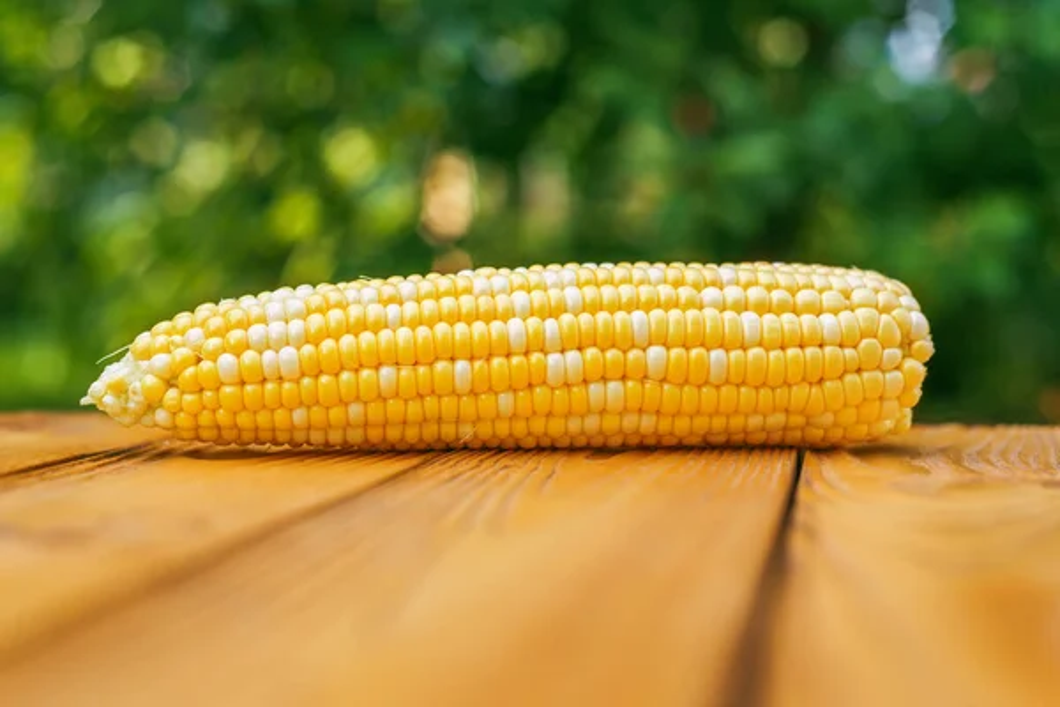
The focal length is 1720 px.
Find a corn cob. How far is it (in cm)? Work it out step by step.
Position in the image: (534, 363)
Endpoints: (89, 391), (930, 349)
Apparent size = √((930 - 89)² + (391 - 349)²) = 842 px
True size ≈ 19.0 cm
Depth = focal length · true size / apparent size = 1720 · 19.0 / 842 = 38.8 cm
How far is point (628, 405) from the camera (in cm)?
38.7
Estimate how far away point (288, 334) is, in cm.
38.4
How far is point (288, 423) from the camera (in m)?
0.385
